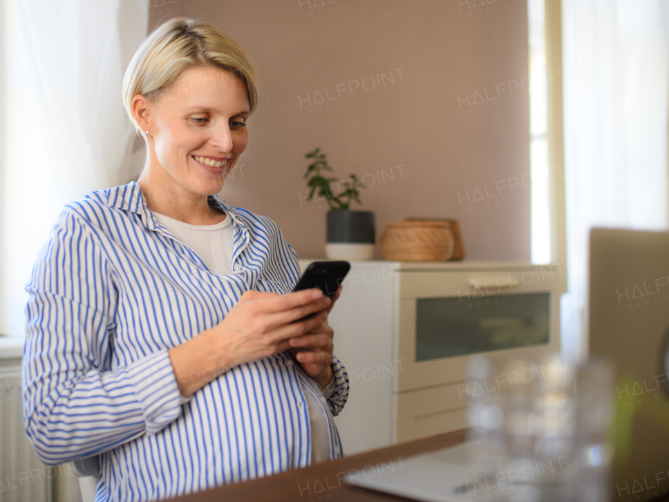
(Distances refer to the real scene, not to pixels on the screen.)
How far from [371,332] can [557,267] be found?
96cm

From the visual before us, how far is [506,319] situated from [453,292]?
0.37 metres

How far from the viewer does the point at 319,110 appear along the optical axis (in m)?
2.61

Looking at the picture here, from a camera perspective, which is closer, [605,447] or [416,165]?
[605,447]

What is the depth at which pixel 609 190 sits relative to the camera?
12.2 ft

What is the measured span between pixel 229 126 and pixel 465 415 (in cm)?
149

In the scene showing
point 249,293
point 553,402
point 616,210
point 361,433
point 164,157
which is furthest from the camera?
point 616,210

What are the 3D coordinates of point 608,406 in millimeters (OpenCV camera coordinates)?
(203, 115, 489)

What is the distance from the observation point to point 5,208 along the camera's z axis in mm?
1891

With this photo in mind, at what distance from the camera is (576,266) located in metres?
3.58

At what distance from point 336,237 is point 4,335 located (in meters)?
1.15

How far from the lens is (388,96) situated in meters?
2.90

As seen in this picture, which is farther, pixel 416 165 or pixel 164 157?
pixel 416 165

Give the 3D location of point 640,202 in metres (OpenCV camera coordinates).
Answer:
(1.83, -0.29, 3.95)

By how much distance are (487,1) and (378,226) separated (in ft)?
4.90

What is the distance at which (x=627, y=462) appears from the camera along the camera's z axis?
62cm

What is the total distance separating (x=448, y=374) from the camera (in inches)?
88.5

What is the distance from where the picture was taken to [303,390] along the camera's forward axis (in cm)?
116

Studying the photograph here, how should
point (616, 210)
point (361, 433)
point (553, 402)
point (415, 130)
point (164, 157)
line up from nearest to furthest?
point (553, 402) → point (164, 157) → point (361, 433) → point (415, 130) → point (616, 210)

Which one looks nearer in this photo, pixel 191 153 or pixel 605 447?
pixel 605 447

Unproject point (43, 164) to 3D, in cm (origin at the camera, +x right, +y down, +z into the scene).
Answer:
(-86, -25, 183)

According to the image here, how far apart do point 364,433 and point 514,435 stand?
1.73m

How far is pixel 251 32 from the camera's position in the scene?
236 cm
